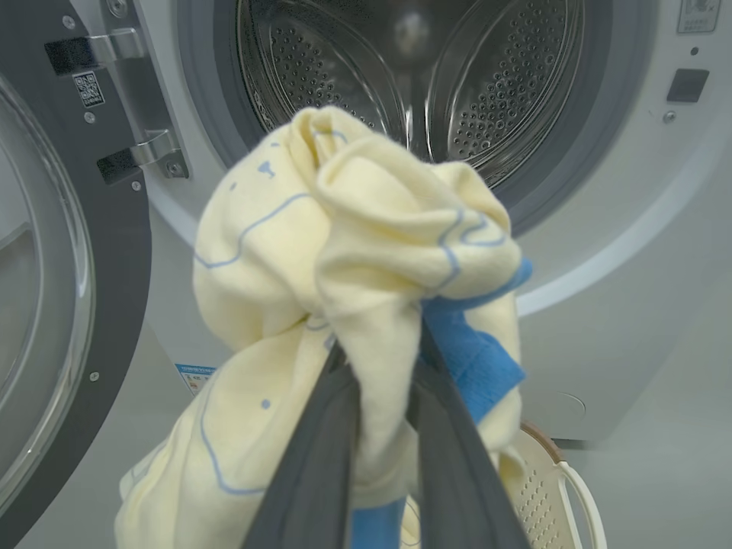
The real-world distance between the surface at (714,402) and the surface at (261,256) is approximately 77 centimetres.
The z-distance from the camera to the surface at (206,100) is 29 centimetres.
From the viewpoint of this photo, the surface at (714,402) is 56 centimetres away.
The segment joining the surface at (27,203) and the surface at (175,388) has a length of 49 centimetres.
Going straight from the surface at (399,33) to the surface at (206,100) covers 40 centimetres.
The surface at (27,203) has a depth from the camera of 22 centimetres.
Looking through the camera, the surface at (399,33) is about 56 centimetres away.
From the viewpoint, the surface at (175,388) is farther than the surface at (261,256) by approximately 54 centimetres.
